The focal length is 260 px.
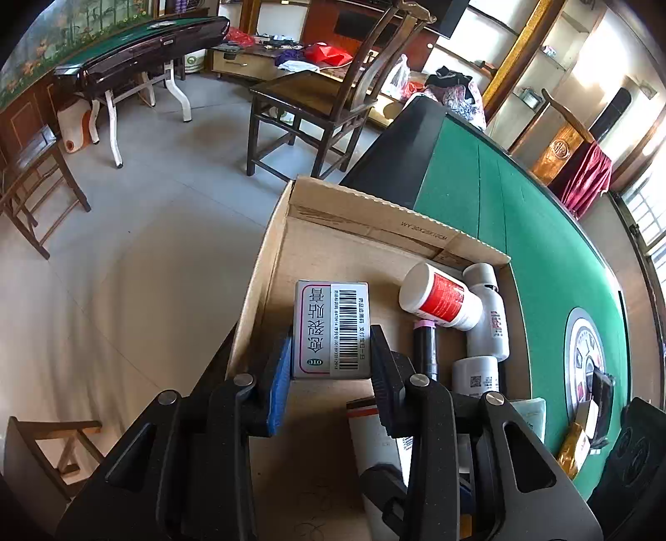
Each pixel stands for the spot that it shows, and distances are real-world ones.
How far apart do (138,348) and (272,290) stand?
3.047ft

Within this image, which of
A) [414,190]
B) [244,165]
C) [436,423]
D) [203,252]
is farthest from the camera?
[244,165]

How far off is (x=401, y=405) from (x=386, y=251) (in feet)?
0.440

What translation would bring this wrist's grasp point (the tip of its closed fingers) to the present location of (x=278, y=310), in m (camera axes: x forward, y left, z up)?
(0.017, 0.030, 0.012)

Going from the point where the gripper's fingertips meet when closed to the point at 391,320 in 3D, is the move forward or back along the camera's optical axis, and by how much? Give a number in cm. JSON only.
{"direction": "forward", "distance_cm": 3.4}

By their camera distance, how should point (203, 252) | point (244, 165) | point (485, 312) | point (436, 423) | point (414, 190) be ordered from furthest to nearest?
point (244, 165)
point (203, 252)
point (414, 190)
point (485, 312)
point (436, 423)

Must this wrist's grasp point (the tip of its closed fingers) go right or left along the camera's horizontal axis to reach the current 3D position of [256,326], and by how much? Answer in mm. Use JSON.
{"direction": "left", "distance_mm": 38}

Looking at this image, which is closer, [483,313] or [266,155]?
[483,313]

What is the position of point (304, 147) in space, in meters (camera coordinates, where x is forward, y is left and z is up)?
(1.405, 0.153, 0.744)

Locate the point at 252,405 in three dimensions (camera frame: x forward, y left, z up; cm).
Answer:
(7.0, 2.4, -4.2)

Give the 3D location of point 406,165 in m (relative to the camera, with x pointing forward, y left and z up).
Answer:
(0.277, -0.091, 0.126)

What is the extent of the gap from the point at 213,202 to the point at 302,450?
3.933 ft

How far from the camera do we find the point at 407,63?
1.457 metres

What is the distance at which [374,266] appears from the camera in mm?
179

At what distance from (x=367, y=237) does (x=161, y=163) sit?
1.488m

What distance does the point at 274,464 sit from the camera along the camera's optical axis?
0.108 meters

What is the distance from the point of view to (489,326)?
6.15 inches

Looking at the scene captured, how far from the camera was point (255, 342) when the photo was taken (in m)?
0.132

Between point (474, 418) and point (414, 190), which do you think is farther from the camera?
point (414, 190)

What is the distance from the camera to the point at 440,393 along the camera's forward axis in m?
0.068

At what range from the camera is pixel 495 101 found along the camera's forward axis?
1331mm

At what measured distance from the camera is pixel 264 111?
0.945 m

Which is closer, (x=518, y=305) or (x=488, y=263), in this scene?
(x=518, y=305)

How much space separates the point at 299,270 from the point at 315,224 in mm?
39

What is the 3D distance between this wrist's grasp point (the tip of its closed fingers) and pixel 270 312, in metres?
0.039

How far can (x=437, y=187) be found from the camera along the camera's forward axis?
0.920ft

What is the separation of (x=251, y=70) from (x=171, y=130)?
89.0 centimetres
